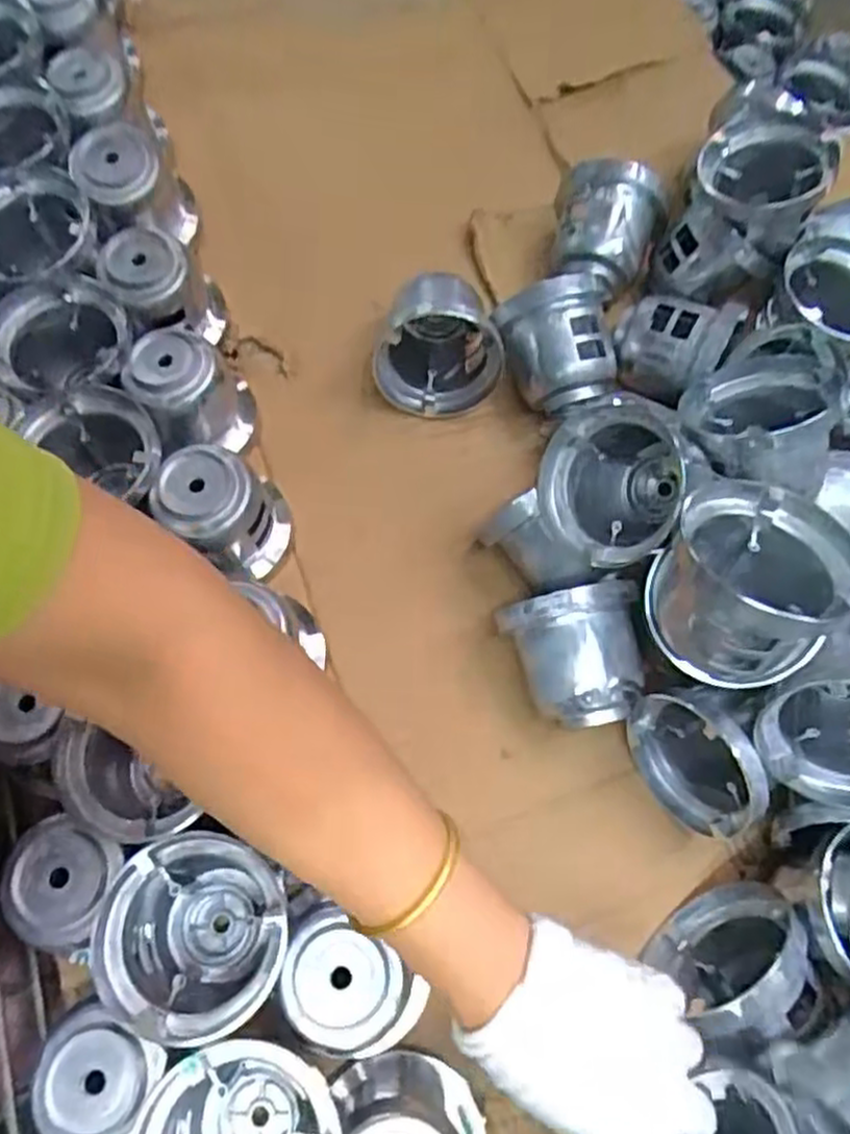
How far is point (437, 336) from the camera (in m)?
0.52
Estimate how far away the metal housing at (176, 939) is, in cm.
41.0
